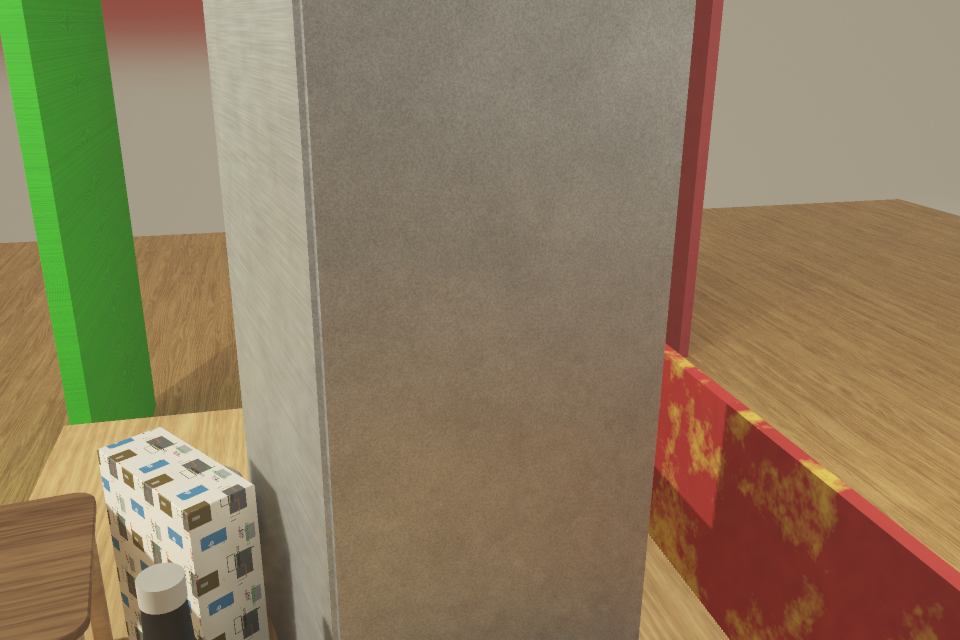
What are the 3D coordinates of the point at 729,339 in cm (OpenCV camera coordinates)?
(101.4, 7.9, 335.6)

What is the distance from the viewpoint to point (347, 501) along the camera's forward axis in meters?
0.514

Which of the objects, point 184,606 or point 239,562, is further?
point 239,562

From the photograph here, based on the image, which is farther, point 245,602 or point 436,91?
point 245,602

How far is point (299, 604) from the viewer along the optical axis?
25.83 inches

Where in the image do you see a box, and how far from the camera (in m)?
(186, 529), 0.644 m

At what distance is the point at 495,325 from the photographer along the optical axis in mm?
521

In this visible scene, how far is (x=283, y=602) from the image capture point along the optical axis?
0.736 meters

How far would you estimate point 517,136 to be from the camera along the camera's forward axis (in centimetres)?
48.7

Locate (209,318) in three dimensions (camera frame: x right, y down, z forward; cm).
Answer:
(-116.0, -0.6, 354.2)

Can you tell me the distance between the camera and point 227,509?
664mm

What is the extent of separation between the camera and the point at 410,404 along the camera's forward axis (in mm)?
512

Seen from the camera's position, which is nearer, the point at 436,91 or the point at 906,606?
the point at 436,91

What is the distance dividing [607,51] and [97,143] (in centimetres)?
194.6

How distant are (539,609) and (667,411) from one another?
26.04 inches

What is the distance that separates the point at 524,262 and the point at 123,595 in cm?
53.9

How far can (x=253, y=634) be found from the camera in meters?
0.716

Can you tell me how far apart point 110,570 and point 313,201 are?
64.7cm
